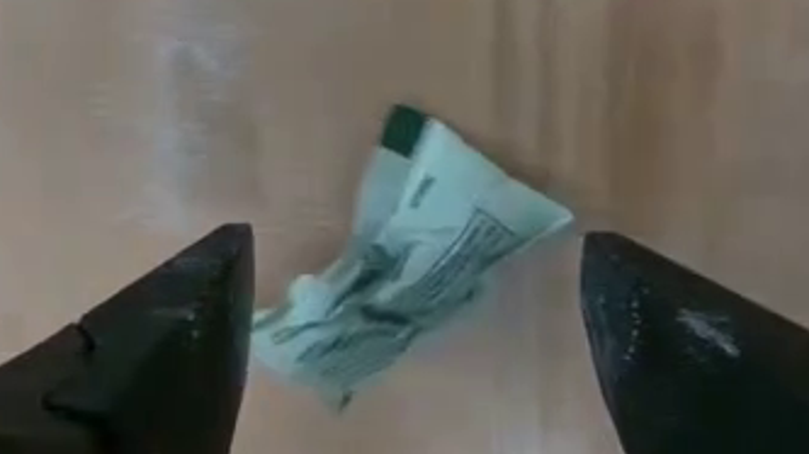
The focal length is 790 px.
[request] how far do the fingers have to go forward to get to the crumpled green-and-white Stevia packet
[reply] About 0.013m, forward only.
